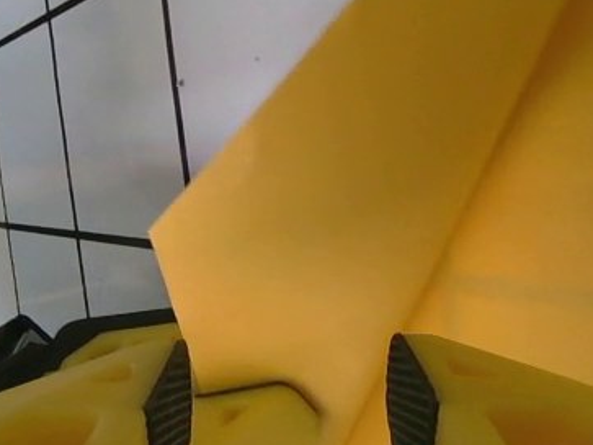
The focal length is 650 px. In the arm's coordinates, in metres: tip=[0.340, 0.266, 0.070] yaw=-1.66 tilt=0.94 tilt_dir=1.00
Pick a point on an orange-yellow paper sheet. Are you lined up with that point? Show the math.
Orange-yellow paper sheet: at (412, 149)
Where the gripper would land, going straight down: (507, 286)
Offset right in the picture: about -0.006 m
Offset up in the picture: about 0.029 m
Picture right, in the arm's axes = (cos(yaw), sin(yaw)) = (cos(-1.66), sin(-1.66)) = (-0.089, -0.996)
Picture up, in the arm's axes = (-sin(yaw), cos(yaw)) = (0.996, -0.089)
Move = offset right * picture right + offset up * picture up = -0.006 * (-0.089, -0.996) + 0.029 * (0.996, -0.089) = (0.029, 0.003) m
New position = tip + move = (0.340, 0.266) + (0.029, 0.003) = (0.369, 0.269) m
Length of the move = sqrt(0.029^2 + 0.003^2) = 0.029 m
Lined up (within 0.02 m)? 0.029 >= 0.02, so no
